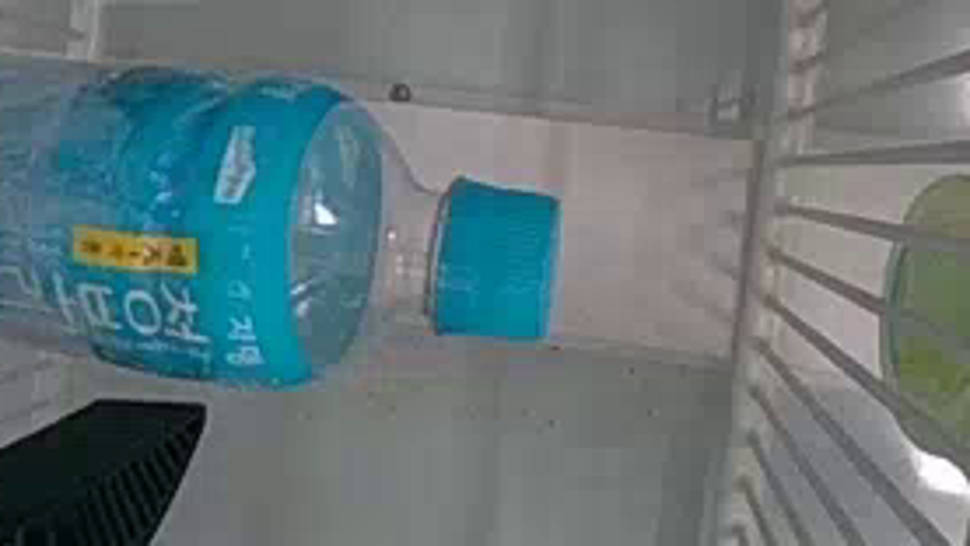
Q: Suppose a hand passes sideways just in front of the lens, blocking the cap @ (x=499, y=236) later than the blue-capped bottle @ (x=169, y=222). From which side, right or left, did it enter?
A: left
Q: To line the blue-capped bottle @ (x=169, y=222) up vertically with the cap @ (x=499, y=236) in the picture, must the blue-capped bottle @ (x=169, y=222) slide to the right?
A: yes
